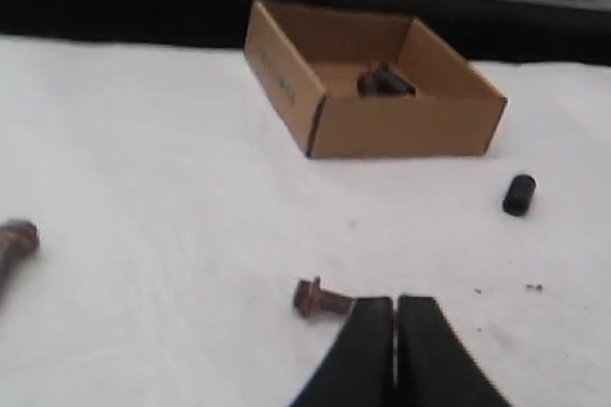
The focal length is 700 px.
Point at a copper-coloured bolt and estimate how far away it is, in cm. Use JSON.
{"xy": [311, 300], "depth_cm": 33.9}
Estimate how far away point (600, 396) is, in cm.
35.0
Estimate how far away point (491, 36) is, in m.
0.760
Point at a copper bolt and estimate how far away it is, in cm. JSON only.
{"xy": [16, 240], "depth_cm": 31.8}
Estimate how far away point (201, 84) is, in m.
0.520
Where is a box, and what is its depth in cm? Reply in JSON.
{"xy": [344, 125], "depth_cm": 46.1}
